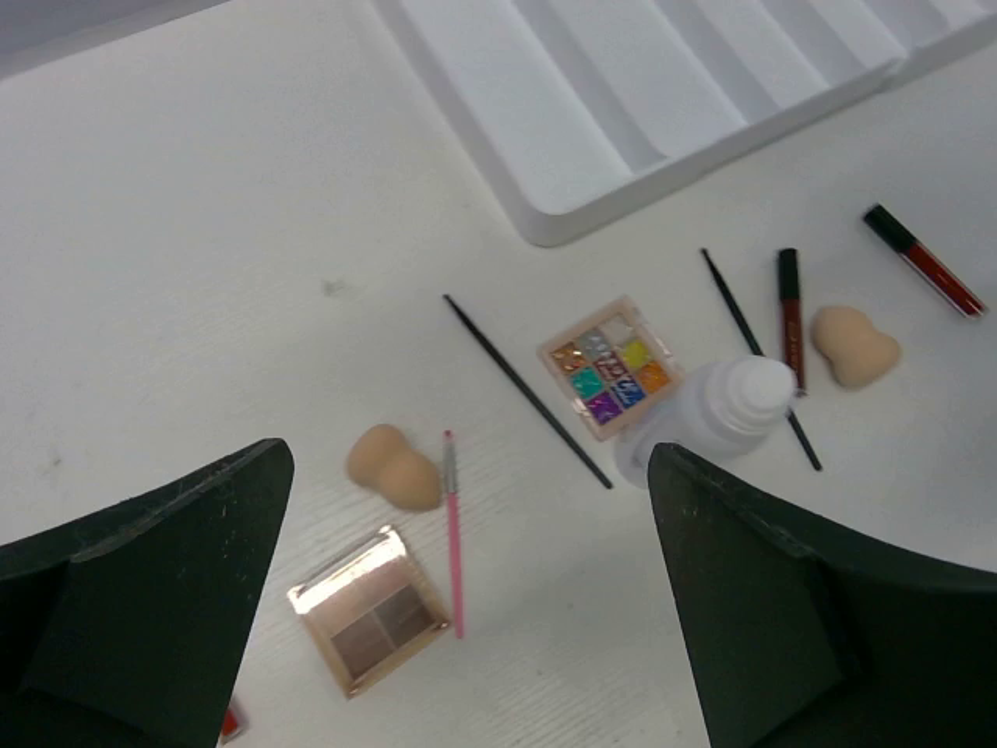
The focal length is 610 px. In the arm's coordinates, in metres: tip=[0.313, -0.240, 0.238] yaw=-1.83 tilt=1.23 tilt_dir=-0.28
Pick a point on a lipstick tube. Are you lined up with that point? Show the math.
Lipstick tube: at (877, 218)
Spot straight below the gripper: (456, 541)
Offset right in the picture ≈ 0.288 m
Offset up in the picture ≈ 0.220 m
Picture right, in the arm's axes = (cos(yaw), sin(yaw)) = (cos(-1.83), sin(-1.83)) = (-0.256, -0.967)
Picture up, in the arm's axes = (-sin(yaw), cos(yaw)) = (0.967, -0.256)
Move = offset right · picture right + offset up · picture up = 0.288 · (-0.256, -0.967) + 0.220 · (0.967, -0.256) = (0.139, -0.335) m
Target = tip + move = (0.313, -0.240) + (0.139, -0.335) = (0.452, -0.575) m
Length of the move = √(0.139² + (-0.335)²) = 0.363 m
Lined up (within 0.02 m)? 0.363 ≥ 0.02, so no
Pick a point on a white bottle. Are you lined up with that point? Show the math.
White bottle: at (728, 404)
Spot straight below the gripper: (456, 541)
Offset right in the picture ≈ 0.102 m
Offset up in the picture ≈ 0.038 m
Picture right, in the arm's axes = (cos(yaw), sin(yaw)) = (cos(-1.83), sin(-1.83)) = (-0.256, -0.967)
Picture up, in the arm's axes = (-sin(yaw), cos(yaw)) = (0.967, -0.256)
Move = offset right · picture right + offset up · picture up = 0.102 · (-0.256, -0.967) + 0.038 · (0.967, -0.256) = (0.011, -0.108) m
Target = tip + move = (0.313, -0.240) + (0.011, -0.108) = (0.324, -0.348) m
Length of the move = √(0.011² + (-0.108)²) = 0.109 m
Lined up (within 0.02 m)? 0.109 ≥ 0.02, so no
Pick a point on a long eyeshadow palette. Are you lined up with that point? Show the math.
Long eyeshadow palette: at (611, 365)
Spot straight below the gripper: (456, 541)
Offset right in the picture ≈ 0.095 m
Offset up in the picture ≈ 0.110 m
Picture right, in the arm's axes = (cos(yaw), sin(yaw)) = (cos(-1.83), sin(-1.83)) = (-0.256, -0.967)
Picture up, in the arm's axes = (-sin(yaw), cos(yaw)) = (0.967, -0.256)
Move = offset right · picture right + offset up · picture up = 0.095 · (-0.256, -0.967) + 0.110 · (0.967, -0.256) = (0.082, -0.120) m
Target = tip + move = (0.313, -0.240) + (0.082, -0.120) = (0.395, -0.360) m
Length of the move = √(0.082² + (-0.120)²) = 0.145 m
Lined up (within 0.02 m)? 0.145 ≥ 0.02, so no
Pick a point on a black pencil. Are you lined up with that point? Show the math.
Black pencil: at (472, 328)
Spot straight below the gripper: (456, 541)
Offset right in the picture ≈ 0.006 m
Offset up in the picture ≈ 0.132 m
Picture right, in the arm's axes = (cos(yaw), sin(yaw)) = (cos(-1.83), sin(-1.83)) = (-0.256, -0.967)
Picture up, in the arm's axes = (-sin(yaw), cos(yaw)) = (0.967, -0.256)
Move = offset right · picture right + offset up · picture up = 0.006 · (-0.256, -0.967) + 0.132 · (0.967, -0.256) = (0.126, -0.040) m
Target = tip + move = (0.313, -0.240) + (0.126, -0.040) = (0.439, -0.280) m
Length of the move = √(0.126² + (-0.040)²) = 0.132 m
Lined up (within 0.02 m)? 0.132 ≥ 0.02, so no
